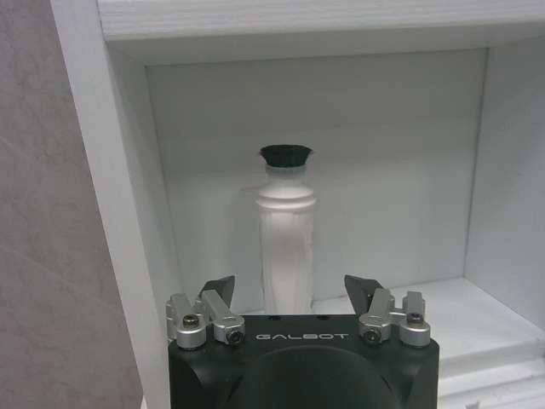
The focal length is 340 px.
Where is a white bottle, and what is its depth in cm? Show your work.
Pixel: (286, 202)
Edge pixels: (261, 229), (312, 229)
Apparent size = 312 - 261 = 51 px
Real size ≈ 3.3 cm
Depth = focal length * real size / apparent size = 340 * 3.3 / 51 = 22.0 cm
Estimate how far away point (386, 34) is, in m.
0.183
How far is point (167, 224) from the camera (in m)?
0.245
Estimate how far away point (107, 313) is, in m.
0.282
